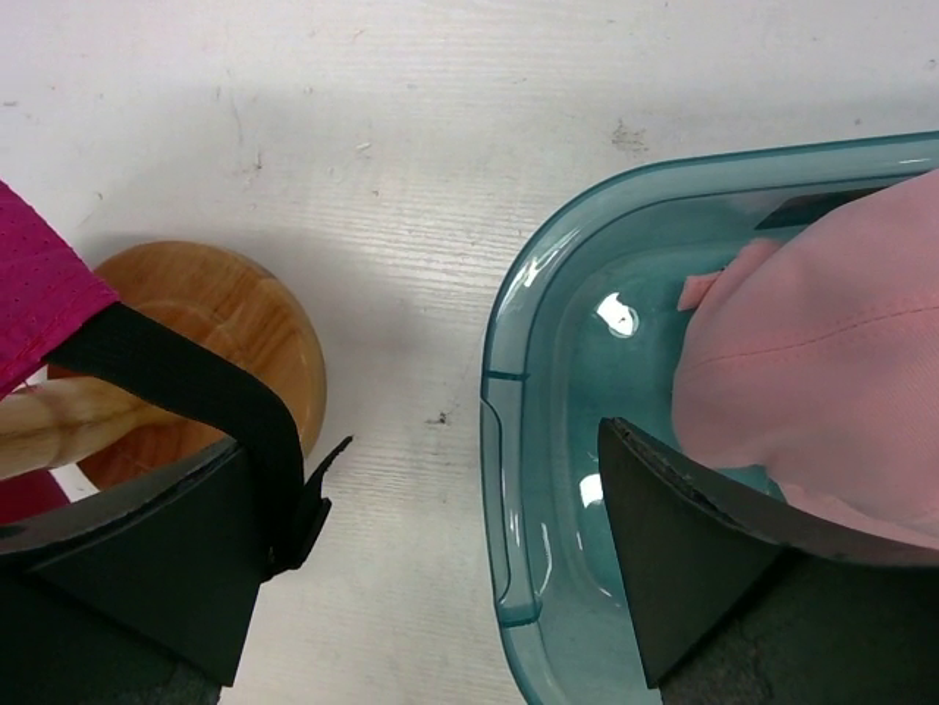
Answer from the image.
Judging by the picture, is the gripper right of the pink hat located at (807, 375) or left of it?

left

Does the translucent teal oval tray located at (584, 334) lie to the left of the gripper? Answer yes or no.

no

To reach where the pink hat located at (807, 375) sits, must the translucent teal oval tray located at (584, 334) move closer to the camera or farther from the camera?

closer

